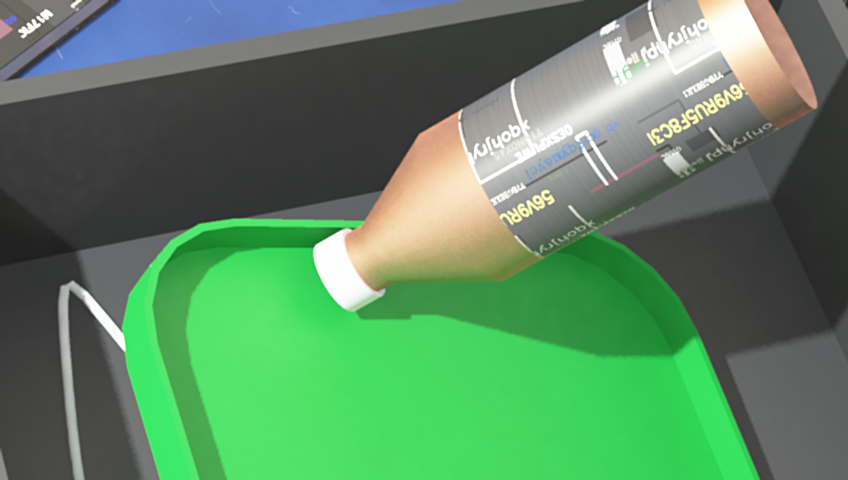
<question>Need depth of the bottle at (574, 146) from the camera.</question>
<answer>846 millimetres</answer>
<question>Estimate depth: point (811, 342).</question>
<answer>1033 millimetres</answer>
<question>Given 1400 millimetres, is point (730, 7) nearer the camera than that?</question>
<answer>yes</answer>
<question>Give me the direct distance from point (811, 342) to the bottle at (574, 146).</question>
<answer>235 millimetres</answer>
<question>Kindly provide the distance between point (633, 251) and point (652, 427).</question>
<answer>105 millimetres</answer>
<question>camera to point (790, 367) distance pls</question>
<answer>1024 millimetres</answer>
